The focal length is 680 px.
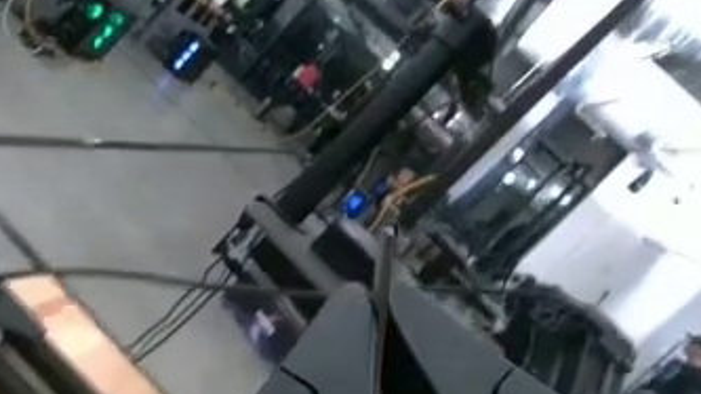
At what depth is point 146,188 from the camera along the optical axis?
3553 millimetres

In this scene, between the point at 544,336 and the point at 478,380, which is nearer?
the point at 478,380

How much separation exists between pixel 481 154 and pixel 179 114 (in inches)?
181.79

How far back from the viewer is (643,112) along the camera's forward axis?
464.5cm

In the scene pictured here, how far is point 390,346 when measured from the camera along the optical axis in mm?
88

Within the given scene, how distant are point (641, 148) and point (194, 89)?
322.5 centimetres

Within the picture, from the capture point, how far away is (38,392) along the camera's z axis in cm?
49.2

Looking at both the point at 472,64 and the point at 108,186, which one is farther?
the point at 108,186

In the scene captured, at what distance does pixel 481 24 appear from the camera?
922 mm

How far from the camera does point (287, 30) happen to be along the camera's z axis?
16.346ft

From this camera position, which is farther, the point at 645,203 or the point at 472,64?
the point at 645,203

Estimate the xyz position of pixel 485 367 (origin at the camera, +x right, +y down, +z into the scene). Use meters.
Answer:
(0.015, 0.019, 0.076)

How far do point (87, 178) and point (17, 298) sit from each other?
2.720 meters

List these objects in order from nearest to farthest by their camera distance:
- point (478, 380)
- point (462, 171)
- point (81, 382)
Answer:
point (478, 380) → point (81, 382) → point (462, 171)

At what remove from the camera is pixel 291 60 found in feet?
16.403

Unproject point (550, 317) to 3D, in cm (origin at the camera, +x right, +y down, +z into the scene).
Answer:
(16.7, 10.1, 58.9)

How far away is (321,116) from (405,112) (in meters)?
4.159

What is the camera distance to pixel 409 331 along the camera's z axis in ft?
0.284

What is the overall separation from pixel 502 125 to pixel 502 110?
21 millimetres

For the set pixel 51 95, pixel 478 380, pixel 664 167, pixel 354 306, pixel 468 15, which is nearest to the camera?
pixel 478 380

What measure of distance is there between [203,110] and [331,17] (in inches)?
47.25

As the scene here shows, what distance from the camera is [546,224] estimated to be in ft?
15.716

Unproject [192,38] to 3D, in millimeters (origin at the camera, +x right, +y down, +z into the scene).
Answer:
(-1196, -1192, 5064)
